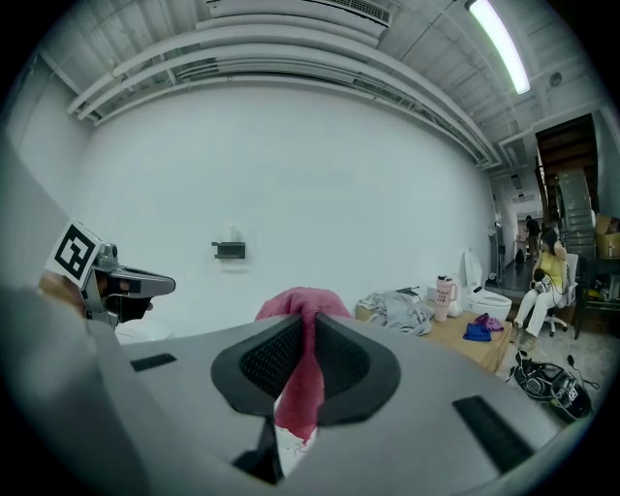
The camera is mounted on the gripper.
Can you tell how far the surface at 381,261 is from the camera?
94.5 centimeters
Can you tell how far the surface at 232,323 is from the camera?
73.3 centimeters
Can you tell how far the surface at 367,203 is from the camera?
92.9 centimeters
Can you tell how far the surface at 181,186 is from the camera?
67.7 centimeters
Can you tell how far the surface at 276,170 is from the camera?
80.8 centimeters
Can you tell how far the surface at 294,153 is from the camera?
83.3 centimeters
